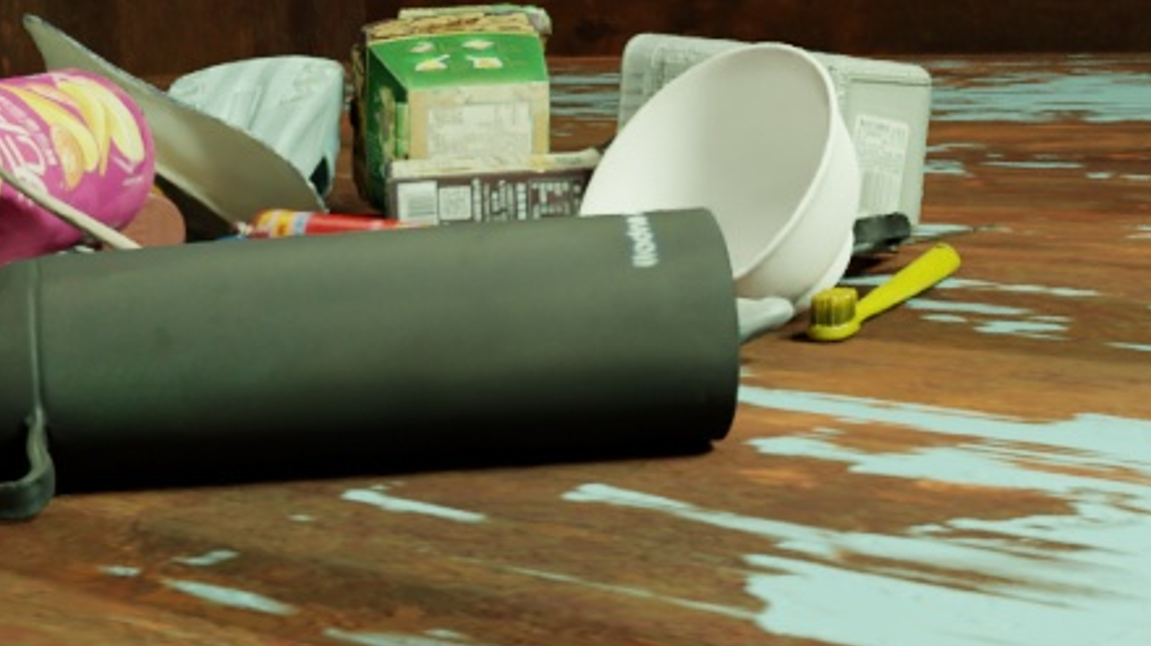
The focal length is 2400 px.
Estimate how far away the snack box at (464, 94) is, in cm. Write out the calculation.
Endpoints: (385, 20), (385, 206)
Actual size ≈ 10.3 cm
Size in the image = 206 − 20 = 186 px
Distance from the camera = focal length × actual size ÷ size in the image = 2400 × 10.3 ÷ 186 = 132.9 cm
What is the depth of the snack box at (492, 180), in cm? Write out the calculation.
Endpoints: (384, 192), (589, 180)
Actual size ≈ 10.0 cm
Size in the image = √((589 − 384)² + (192 − 180)²) = 205 px
Distance from the camera = focal length × actual size ÷ size in the image = 2400 × 10.0 ÷ 205 = 117.1 cm
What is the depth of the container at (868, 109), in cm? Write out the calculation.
Endpoints: (616, 109), (926, 146)
Actual size ≈ 14.0 cm
Size in the image = √((926 − 616)² + (146 − 109)²) = 312 px
Distance from the camera = focal length × actual size ÷ size in the image = 2400 × 14.0 ÷ 312 = 107.7 cm
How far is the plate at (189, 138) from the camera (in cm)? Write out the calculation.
Endpoints: (26, 31), (322, 200)
Actual size ≈ 16.1 cm
Size in the image = √((322 − 26)² + (200 − 31)²) = 341 px
Distance from the camera = focal length × actual size ÷ size in the image = 2400 × 16.1 ÷ 341 = 113.3 cm
